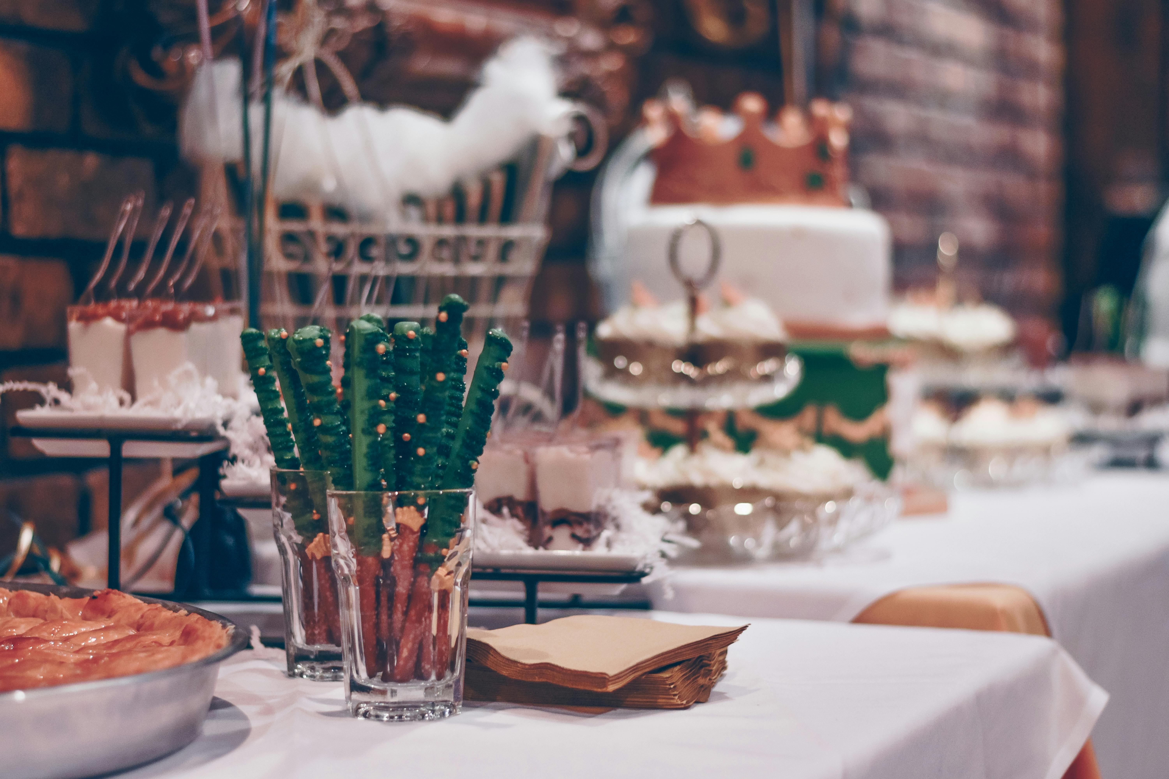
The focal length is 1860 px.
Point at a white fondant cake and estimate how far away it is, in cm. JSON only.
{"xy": [775, 257], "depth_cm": 185.0}
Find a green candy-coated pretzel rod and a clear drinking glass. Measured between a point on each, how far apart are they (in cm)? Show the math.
Green candy-coated pretzel rod: pixel (366, 426), depth ≈ 102.2 cm
Clear drinking glass: pixel (403, 599), depth ≈ 101.8 cm
Gap across the image ≈ 9.7 cm
Depth gap = 102.2 − 101.8 = 0.4 cm
Total distance = √(gap across the image² + depth gap²) = √(9.7² + 0.4²) = 9.7 cm
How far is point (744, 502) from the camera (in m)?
1.498
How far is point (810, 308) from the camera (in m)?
1.865
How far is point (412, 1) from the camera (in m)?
1.887
